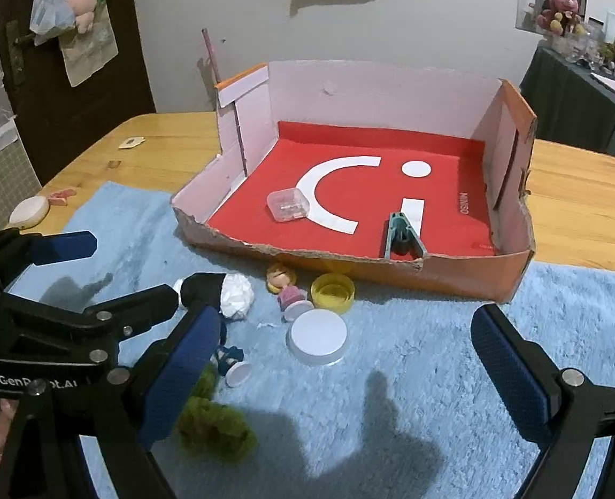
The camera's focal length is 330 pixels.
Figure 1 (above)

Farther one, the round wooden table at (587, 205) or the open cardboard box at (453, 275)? the round wooden table
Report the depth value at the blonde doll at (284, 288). about 236mm
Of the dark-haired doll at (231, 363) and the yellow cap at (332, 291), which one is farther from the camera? the yellow cap
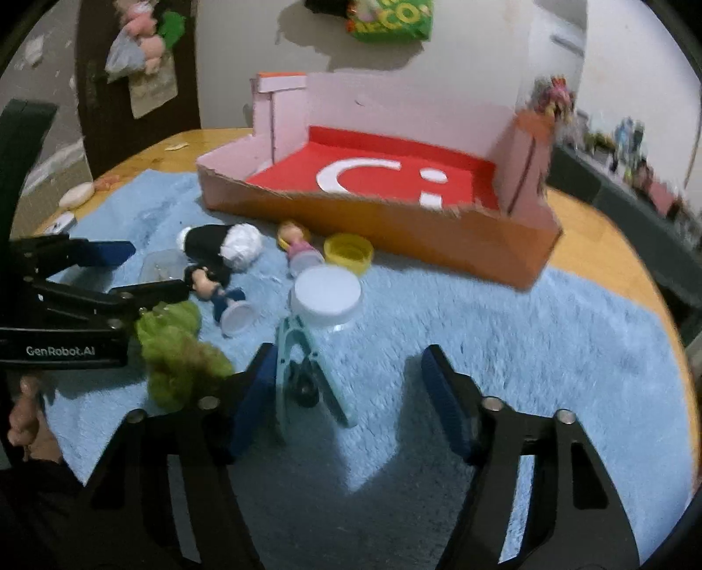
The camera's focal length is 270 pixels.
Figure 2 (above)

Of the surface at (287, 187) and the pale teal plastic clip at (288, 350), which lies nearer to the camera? the pale teal plastic clip at (288, 350)
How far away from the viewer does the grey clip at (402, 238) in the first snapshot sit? about 250mm
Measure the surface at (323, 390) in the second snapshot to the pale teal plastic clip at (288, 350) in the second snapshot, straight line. about 24mm
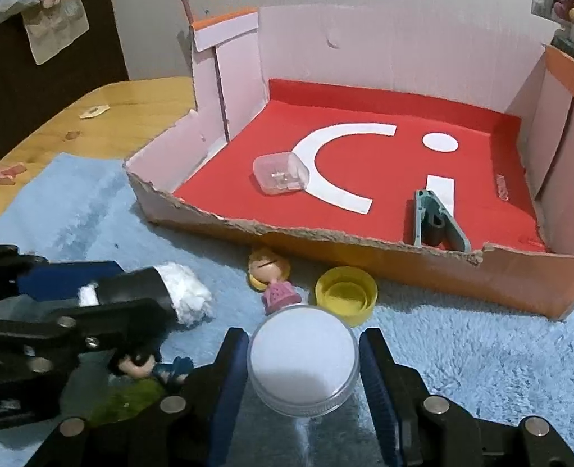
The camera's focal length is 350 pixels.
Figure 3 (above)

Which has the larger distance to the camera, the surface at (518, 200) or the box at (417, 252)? the surface at (518, 200)
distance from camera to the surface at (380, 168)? about 253mm
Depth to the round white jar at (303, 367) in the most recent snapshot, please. about 105mm
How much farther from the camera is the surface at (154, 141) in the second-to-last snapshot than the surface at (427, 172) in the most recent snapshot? 807mm
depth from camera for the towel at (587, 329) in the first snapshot about 173mm
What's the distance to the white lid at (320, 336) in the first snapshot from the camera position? about 203mm
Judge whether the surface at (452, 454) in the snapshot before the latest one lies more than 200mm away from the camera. no
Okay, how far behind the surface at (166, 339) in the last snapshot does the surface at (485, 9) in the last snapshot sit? about 672mm
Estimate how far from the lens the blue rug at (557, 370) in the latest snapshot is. about 124mm
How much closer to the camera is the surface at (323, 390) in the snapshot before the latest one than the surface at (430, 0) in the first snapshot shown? 767mm
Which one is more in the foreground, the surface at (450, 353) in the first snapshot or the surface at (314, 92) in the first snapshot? the surface at (450, 353) in the first snapshot
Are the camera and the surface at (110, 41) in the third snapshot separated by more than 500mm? yes
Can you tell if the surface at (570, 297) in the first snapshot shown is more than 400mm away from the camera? no
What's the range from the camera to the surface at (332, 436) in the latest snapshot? about 123mm
